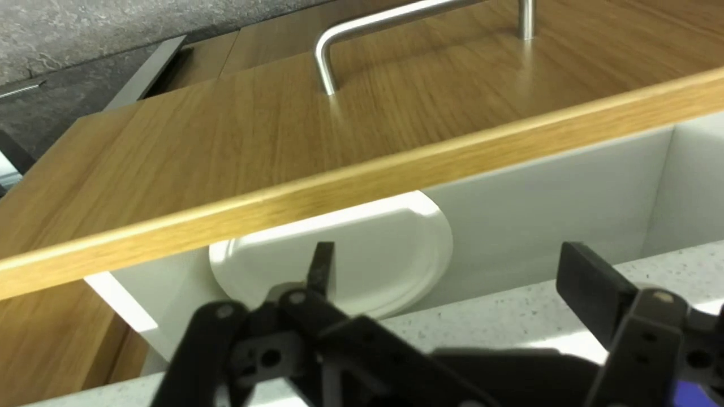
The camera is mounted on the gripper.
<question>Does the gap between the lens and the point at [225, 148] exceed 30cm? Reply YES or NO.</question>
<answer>NO</answer>
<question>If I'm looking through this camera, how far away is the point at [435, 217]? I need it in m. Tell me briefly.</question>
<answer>In this image, the depth of the point at [435, 217] is roughly 0.29m.</answer>
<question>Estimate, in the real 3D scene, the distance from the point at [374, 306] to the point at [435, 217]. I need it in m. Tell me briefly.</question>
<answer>From the point at [374, 306] to the point at [435, 217] it is 0.10m.</answer>
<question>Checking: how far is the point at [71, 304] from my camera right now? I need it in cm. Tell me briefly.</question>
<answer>The distance from the camera to the point at [71, 304] is 28cm.</answer>
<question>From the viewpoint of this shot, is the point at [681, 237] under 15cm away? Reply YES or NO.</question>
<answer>NO</answer>
